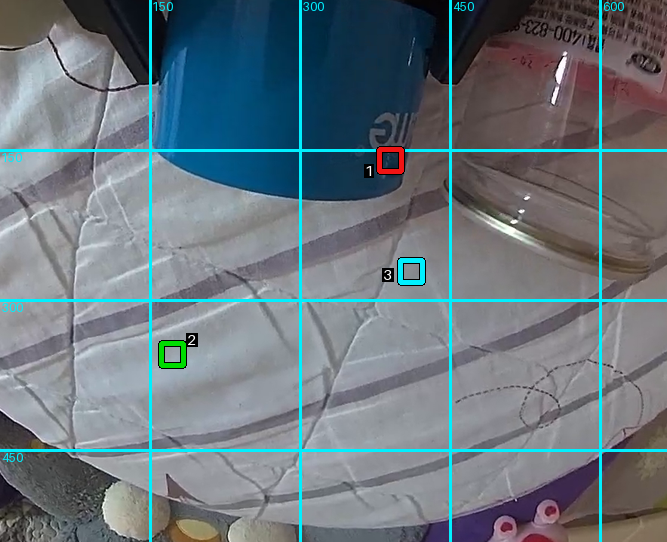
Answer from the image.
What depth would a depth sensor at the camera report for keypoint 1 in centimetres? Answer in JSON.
{"result_cm": 9.5}
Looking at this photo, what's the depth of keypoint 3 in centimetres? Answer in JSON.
{"result_cm": 16.3}
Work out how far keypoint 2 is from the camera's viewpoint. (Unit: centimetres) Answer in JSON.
{"result_cm": 17.7}
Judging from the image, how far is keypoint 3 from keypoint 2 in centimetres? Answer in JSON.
{"result_cm": 9.9}
